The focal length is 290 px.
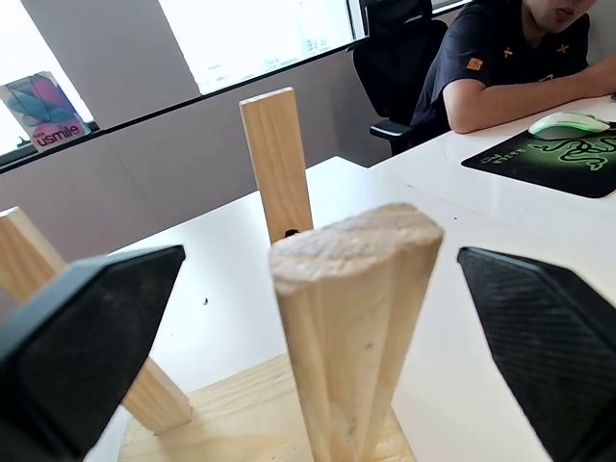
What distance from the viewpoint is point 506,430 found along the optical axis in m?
0.213

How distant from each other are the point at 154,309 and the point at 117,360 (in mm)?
14

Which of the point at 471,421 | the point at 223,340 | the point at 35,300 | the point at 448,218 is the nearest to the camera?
the point at 35,300

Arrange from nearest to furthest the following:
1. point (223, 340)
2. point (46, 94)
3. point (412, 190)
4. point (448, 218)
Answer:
point (223, 340)
point (448, 218)
point (412, 190)
point (46, 94)

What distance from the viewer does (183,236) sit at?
2.171 feet

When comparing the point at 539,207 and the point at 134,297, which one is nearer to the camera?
the point at 134,297

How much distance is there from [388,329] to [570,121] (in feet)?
2.172

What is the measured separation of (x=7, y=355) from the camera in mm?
45

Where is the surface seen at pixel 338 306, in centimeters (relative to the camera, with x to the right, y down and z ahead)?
(0.8, 2.1, 9.7)

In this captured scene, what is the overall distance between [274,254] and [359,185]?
1.825 feet

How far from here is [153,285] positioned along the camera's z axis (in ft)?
0.245

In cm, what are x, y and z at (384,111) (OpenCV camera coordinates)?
(33.7, -63.4, 139.6)

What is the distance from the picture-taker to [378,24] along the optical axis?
127.0cm

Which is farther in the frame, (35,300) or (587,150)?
(587,150)

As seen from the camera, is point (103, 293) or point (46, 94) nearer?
point (103, 293)

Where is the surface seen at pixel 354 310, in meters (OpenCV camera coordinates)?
(0.014, 0.023, 0.099)

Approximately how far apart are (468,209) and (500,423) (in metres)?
0.313

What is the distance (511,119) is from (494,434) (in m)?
0.729

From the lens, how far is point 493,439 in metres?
0.211

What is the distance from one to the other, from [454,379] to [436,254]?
0.208 metres

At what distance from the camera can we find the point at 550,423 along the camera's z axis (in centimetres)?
5.8

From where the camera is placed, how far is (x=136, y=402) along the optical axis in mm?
245

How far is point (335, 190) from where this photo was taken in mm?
645
